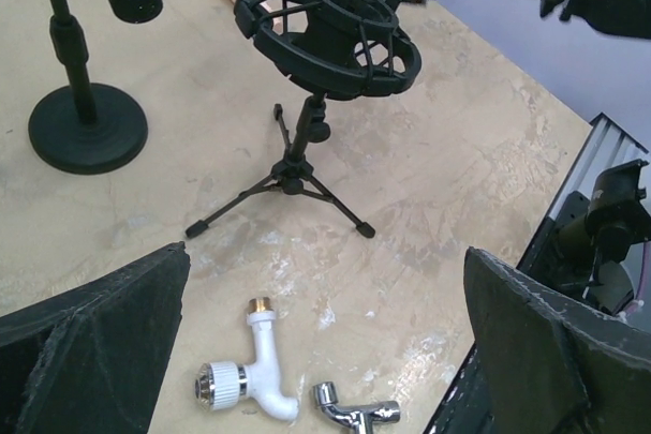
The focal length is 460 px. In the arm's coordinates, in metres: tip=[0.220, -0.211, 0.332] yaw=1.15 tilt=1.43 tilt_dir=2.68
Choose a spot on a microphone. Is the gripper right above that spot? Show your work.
Microphone: at (134, 5)
Going straight down, the gripper lands at: (241, 396)
Error right in the image ≈ -0.128 m
Error up in the image ≈ 0.243 m
Image right, in the arm's axes = (cos(yaw), sin(yaw)) = (cos(1.15), sin(1.15)) = (0.408, 0.913)
Image up, in the arm's axes = (-sin(yaw), cos(yaw)) = (-0.913, 0.408)
Move = error right × image right + error up × image up = -0.128 × (0.408, 0.913) + 0.243 × (-0.913, 0.408) = (-0.274, -0.018) m
Goal = tip + move = (0.220, -0.211) + (-0.274, -0.018) = (-0.054, -0.229) m
Distance to move = √((-0.274)² + (-0.018)²) = 0.275 m
Lined up (within 0.02 m)? 0.275 ≥ 0.02, so no
